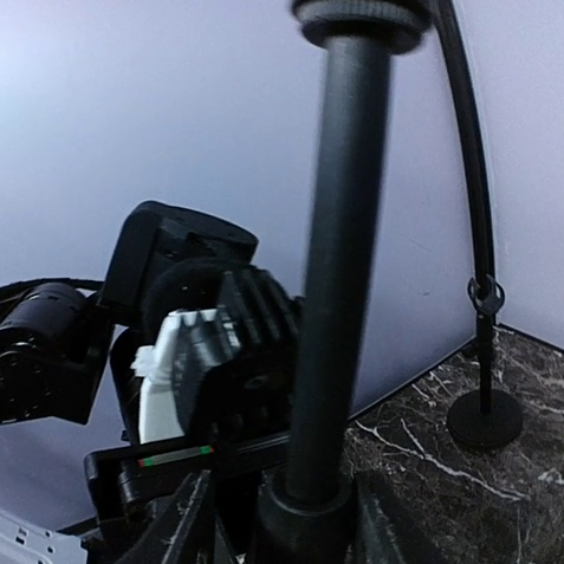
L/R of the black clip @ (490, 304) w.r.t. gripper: Right.
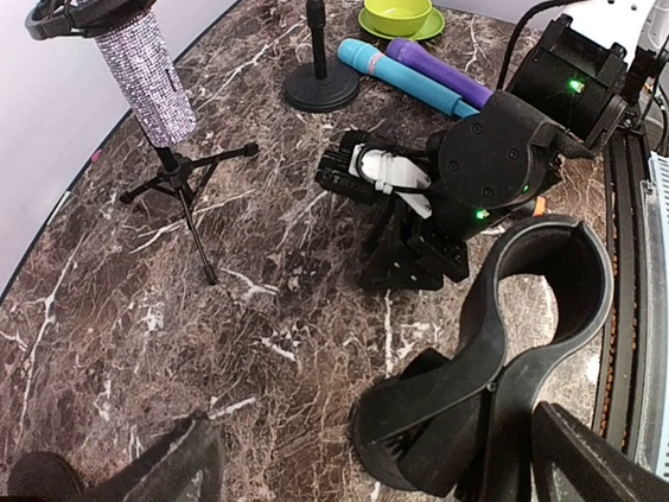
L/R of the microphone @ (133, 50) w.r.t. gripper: Left.
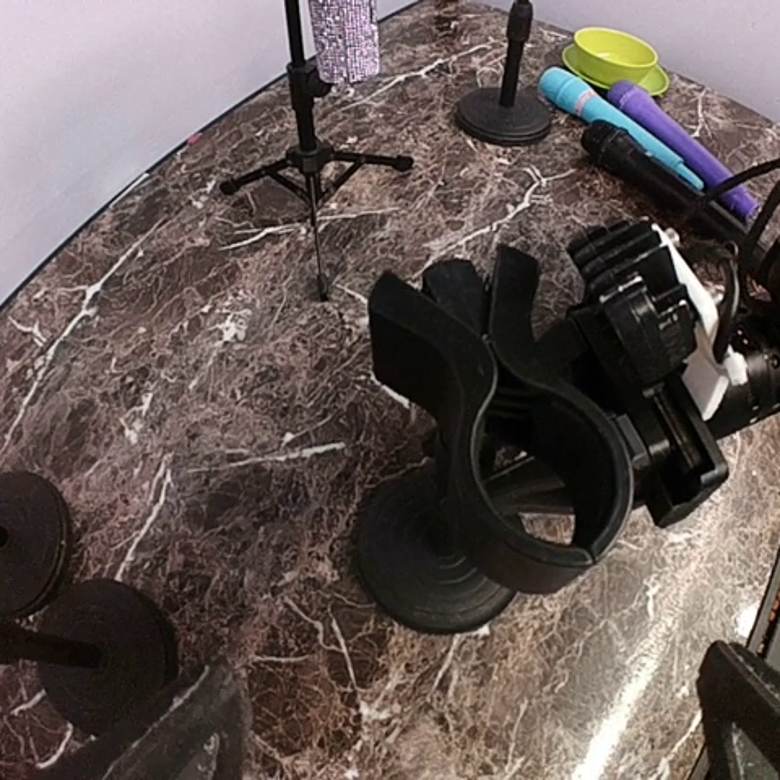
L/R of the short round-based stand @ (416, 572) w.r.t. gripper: Left.
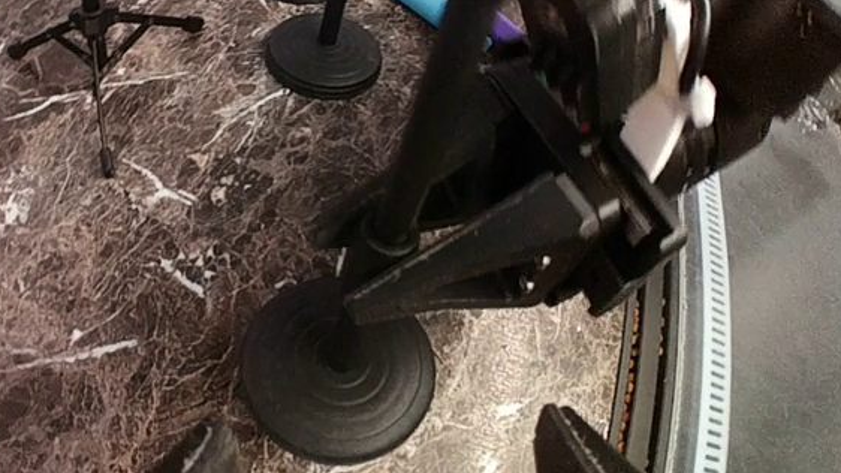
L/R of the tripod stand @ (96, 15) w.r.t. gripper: Left.
